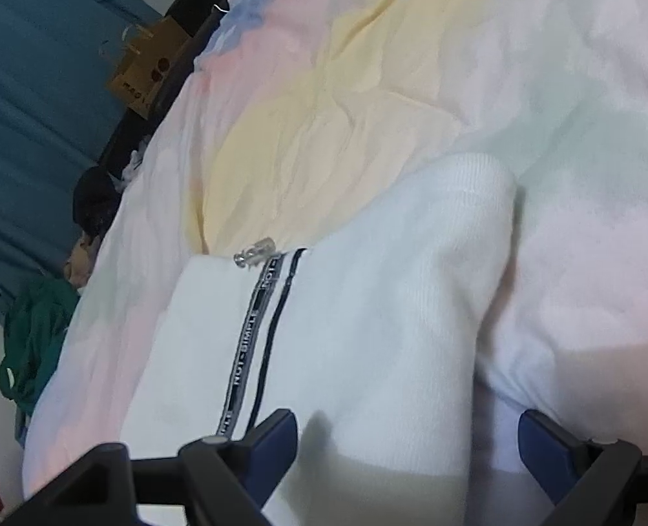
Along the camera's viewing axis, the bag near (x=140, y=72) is 61.2 inches out.
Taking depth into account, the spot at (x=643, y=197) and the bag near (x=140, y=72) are 68.5 inches apart.
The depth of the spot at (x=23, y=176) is 59.0 inches.
